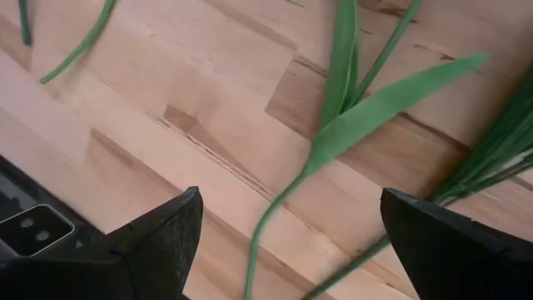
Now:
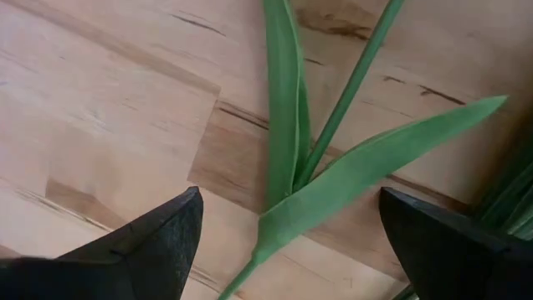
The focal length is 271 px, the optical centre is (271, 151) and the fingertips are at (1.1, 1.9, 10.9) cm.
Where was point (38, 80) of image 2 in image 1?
[177, 34]
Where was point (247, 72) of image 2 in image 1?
[318, 35]
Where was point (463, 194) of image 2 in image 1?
[467, 139]
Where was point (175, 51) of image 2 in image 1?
[271, 18]
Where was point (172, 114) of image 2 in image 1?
[262, 62]
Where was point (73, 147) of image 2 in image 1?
[190, 81]
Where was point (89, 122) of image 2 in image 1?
[205, 65]
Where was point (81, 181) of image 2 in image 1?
[190, 107]
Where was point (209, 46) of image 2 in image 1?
[294, 16]
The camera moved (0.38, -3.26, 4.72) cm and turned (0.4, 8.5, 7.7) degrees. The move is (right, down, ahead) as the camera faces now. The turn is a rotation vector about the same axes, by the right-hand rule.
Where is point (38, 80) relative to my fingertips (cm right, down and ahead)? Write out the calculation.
In image 1: (177, 34)
Lens distortion: small
With the camera's turn undone = (177, 34) rotated by (-0.4, -8.5, -7.7) degrees = (113, 45)
Parallax in x = 113 - 38 = 75 px
Pixels from centre = 113 - 271 = -158 px
Depth = (focal length * move right - pixels from centre * move ahead) / parallax = (271 * 0.38 - (-158) * 4.72) / 75 = (102.98 - (-745.76)) / 75 = 848.74 / 75 = 11.3 cm
Right of the camera ~ -9.9 cm
Down from the camera ~ -3.0 cm
Offset = (right, down, depth) - fingertips = (-9.9, -3.0, 11.3) - (1.1, 1.9, 10.9) = (-11.0, -4.9, 0.4) cm
Would closing now pinch that exact spot? no
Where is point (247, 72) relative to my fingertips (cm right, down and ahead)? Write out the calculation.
In image 1: (318, 35)
Lens distortion: small
With the camera's turn undone = (318, 35) rotated by (-0.4, -8.5, -7.7) degrees = (262, 36)
Parallax in y = 36 - 72 = -36 px
Pixels from centre = 36 - 151 = -115 px
Depth = (focal length * move down - pixels from centre * move ahead) / parallax = (271 * (-3.26) - (-115) * 4.72) / (-36) = (-883.46 - (-542.8)) / (-36) = -340.66 / (-36) = 9.5 cm
Right of the camera = (x - centre x) * depth / focal length = (247 - 271) * 9.5 / 271 = -0.8 cm
Down from the camera = (y - centre y) * depth / focal length = (72 - 151) * 9.5 / 271 = -2.8 cm
Offset = (right, down, depth) - fingertips = (-0.8, -2.8, 9.5) - (1.1, 1.9, 10.9) = (-1.9, -4.7, -1.4) cm
Would closing now pinch that exact spot? no
